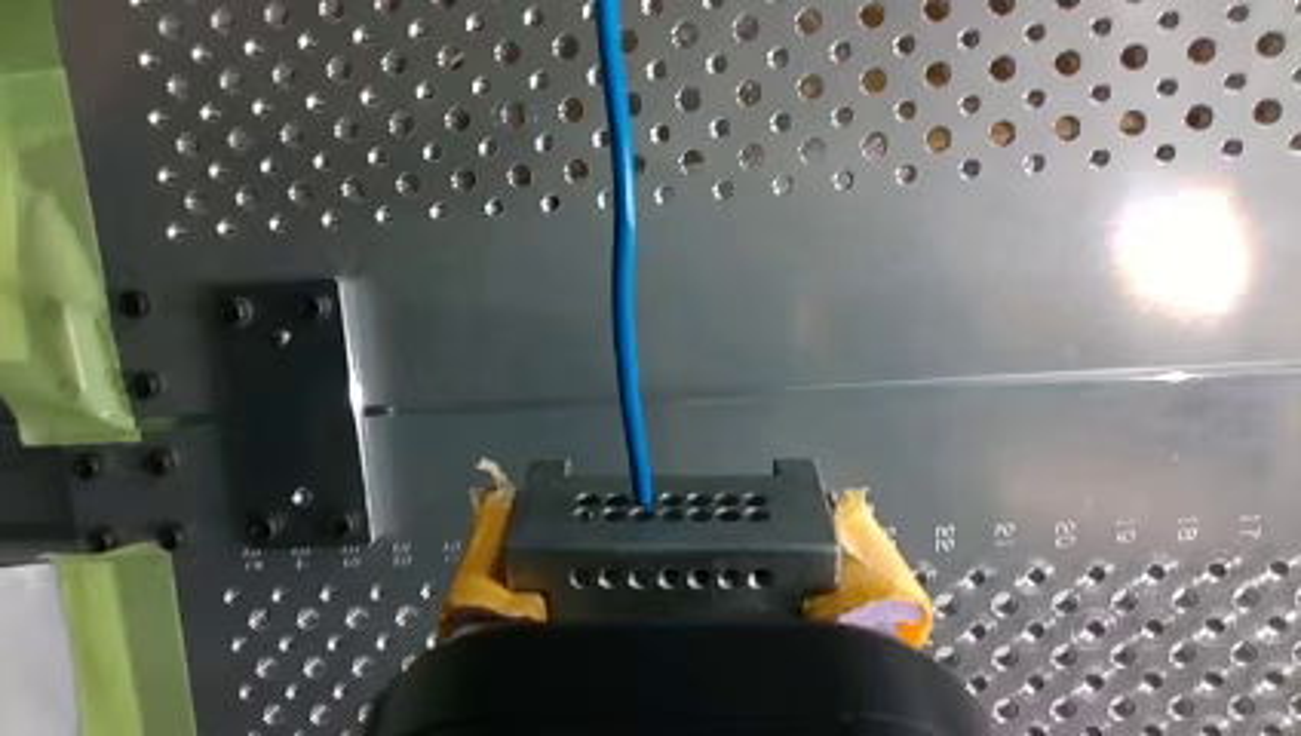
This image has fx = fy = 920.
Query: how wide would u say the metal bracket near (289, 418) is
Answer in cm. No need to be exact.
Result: I'd estimate 5 centimeters.
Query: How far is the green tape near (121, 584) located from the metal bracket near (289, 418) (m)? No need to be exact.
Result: My estimate is 0.10 meters.
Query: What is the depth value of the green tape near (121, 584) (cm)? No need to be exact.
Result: Close to 37 centimeters.
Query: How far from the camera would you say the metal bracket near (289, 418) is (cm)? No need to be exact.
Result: Somewhere near 34 centimeters.
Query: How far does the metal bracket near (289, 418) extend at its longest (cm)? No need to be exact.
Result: Probably 10 centimeters.
